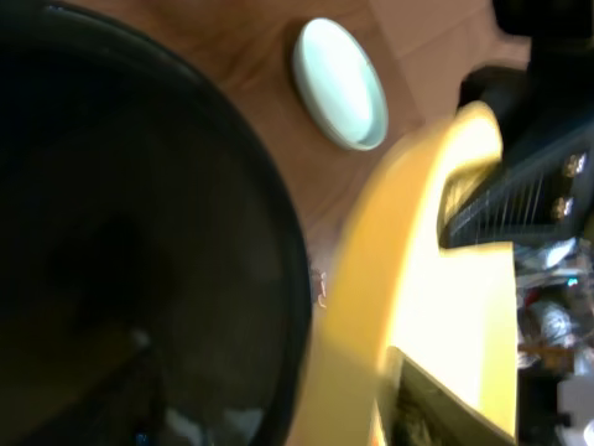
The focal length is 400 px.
* **nearer item, the spot at pixel (525, 388) vs the spot at pixel (405, 374):** The spot at pixel (405, 374)
* **depth of the spot at pixel (10, 244):** 21.5 cm
* **distance camera to the spot at pixel (115, 145):** 28.3 cm
* **the spot at pixel (147, 268) depth (from camera):** 27.7 cm
* **the spot at pixel (72, 138) vs the spot at pixel (306, 284) closest:** The spot at pixel (72, 138)
* **distance between the spot at pixel (306, 284) and the spot at pixel (147, 268):** 15.5 cm
* **true distance the spot at pixel (10, 244) to the spot at pixel (115, 145):** 10.1 cm
* **Distance (the spot at pixel (72, 138), the spot at pixel (405, 374)):** 26.3 cm
